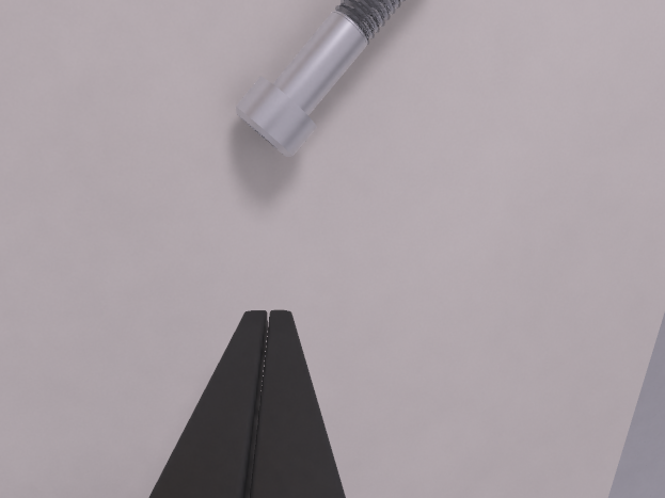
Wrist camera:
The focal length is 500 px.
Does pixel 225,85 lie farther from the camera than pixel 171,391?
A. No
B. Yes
A. No
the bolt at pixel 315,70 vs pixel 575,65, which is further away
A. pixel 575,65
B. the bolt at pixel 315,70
A. pixel 575,65
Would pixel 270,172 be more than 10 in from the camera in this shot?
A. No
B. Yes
A. No
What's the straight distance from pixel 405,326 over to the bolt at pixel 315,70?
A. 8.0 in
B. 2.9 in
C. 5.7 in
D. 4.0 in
D. 4.0 in
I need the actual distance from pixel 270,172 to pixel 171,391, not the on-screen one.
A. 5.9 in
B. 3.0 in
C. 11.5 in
B. 3.0 in
